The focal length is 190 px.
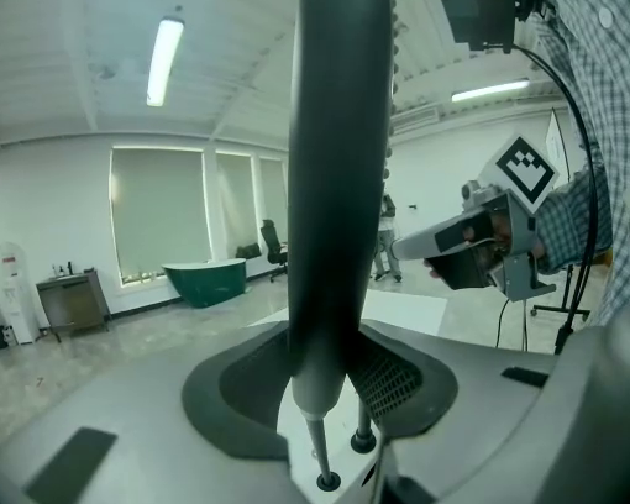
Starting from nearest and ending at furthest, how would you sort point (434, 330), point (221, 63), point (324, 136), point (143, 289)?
1. point (324, 136)
2. point (434, 330)
3. point (221, 63)
4. point (143, 289)

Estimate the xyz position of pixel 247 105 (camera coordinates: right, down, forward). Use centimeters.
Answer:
(-105.0, -223.8, 224.2)

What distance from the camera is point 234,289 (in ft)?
9.354

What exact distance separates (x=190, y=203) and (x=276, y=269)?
86.70 inches

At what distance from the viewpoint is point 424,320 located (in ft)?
2.525

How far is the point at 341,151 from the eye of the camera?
0.064 metres

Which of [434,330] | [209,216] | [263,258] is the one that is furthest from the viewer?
[263,258]

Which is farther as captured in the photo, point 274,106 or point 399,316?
point 274,106

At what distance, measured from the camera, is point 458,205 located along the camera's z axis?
3147mm

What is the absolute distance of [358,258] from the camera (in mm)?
78

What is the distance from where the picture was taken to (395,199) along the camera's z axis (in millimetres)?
4013

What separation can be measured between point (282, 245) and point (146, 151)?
3.145 meters

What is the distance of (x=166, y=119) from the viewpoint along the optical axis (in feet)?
6.629

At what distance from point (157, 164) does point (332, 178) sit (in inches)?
148.33

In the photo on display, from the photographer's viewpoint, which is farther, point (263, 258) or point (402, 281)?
point (263, 258)

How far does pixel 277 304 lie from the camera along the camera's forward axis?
2.533 m

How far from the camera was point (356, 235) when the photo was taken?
2.92 inches

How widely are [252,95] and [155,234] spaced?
8.814 ft

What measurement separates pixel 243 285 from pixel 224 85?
3.043 m

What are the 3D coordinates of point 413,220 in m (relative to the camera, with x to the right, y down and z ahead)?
(2.219, -0.665, 3.893)

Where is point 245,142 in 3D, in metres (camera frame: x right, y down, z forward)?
(-1.377, -2.115, 3.114)

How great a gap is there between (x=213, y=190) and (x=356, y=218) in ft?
12.256

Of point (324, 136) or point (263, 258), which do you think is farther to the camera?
point (263, 258)
